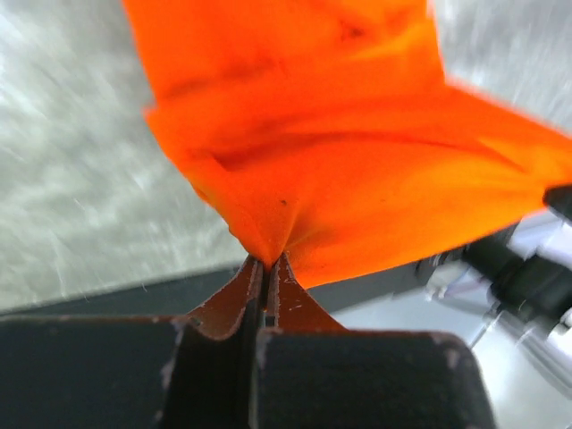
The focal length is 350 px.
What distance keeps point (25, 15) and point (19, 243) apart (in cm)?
13.2

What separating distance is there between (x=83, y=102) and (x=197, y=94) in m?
0.061

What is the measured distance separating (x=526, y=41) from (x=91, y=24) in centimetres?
35.7

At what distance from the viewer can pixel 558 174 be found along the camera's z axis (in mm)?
181

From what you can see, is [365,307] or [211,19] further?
[365,307]

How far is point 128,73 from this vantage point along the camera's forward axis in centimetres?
18.9

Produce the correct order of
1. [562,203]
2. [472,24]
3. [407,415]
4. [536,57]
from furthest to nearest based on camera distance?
[536,57]
[472,24]
[562,203]
[407,415]

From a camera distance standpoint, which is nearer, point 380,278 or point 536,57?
point 536,57

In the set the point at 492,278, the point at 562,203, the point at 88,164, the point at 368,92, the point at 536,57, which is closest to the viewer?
the point at 562,203

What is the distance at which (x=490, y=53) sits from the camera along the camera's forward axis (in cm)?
30.5

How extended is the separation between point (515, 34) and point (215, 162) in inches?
11.49

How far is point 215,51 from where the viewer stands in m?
0.196

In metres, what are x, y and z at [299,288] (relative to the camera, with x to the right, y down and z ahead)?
(0.004, 0.021, 0.101)

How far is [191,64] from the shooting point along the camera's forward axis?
0.639ft

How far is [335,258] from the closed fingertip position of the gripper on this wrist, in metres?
0.033

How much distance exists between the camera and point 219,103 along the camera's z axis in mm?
208

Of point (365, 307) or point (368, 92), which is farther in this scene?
point (365, 307)

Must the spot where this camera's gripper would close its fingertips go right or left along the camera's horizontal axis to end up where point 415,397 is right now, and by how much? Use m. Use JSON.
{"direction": "right", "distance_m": 0.017}

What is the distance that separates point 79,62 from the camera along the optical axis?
0.177 metres

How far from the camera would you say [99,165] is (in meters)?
0.211

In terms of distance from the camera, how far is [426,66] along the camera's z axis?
253mm

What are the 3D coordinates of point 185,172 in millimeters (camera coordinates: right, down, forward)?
(-62, -27, 219)

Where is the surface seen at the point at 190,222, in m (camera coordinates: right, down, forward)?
(-0.071, 0.004, 0.266)

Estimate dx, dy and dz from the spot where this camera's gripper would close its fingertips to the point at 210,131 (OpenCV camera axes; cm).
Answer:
(-3.9, -6.9, 6.2)

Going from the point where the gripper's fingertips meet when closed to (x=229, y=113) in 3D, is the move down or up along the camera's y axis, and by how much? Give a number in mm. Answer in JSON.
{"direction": "up", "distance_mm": 80}

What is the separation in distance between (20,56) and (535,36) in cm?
39.9

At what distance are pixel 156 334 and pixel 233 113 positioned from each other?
19.5cm
